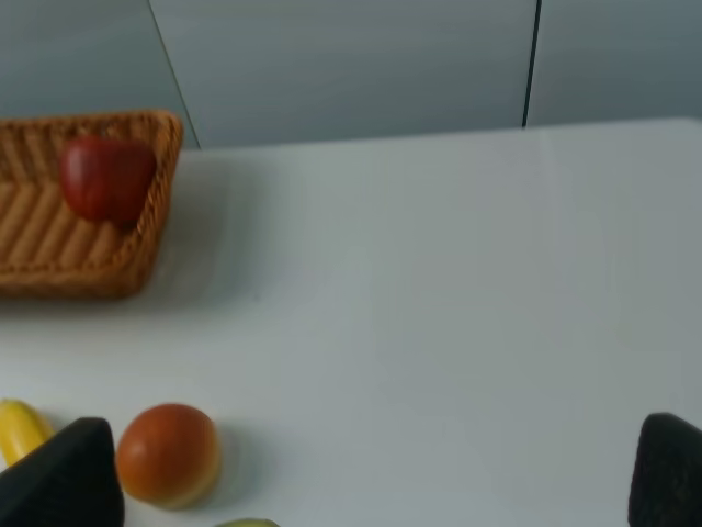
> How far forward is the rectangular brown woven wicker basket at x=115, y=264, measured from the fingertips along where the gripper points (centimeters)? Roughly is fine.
36 cm.
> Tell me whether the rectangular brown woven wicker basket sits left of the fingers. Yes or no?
Yes.
